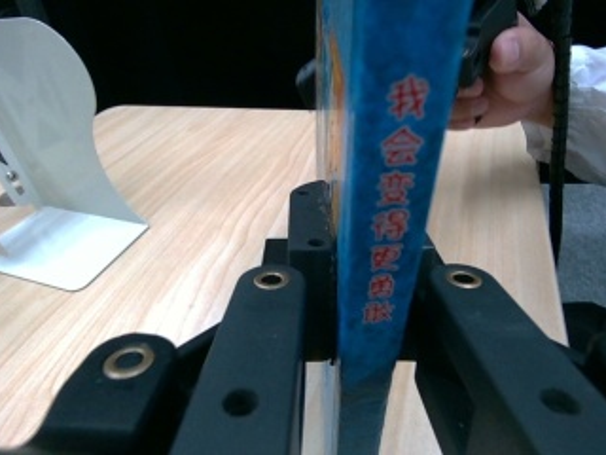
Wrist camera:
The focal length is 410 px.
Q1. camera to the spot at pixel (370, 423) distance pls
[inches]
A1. It's roughly 3.6 inches from the lens.

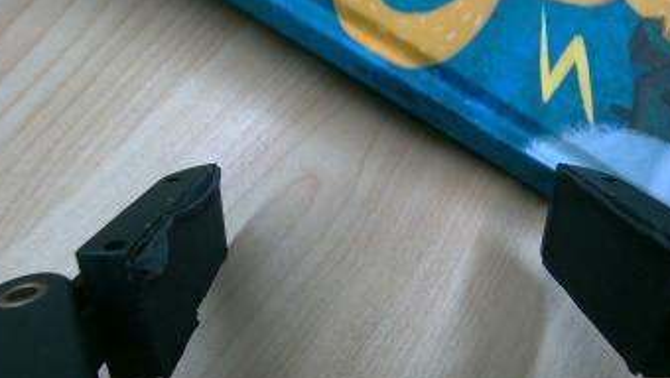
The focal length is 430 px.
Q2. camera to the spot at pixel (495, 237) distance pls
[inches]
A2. It's roughly 4.3 inches from the lens.

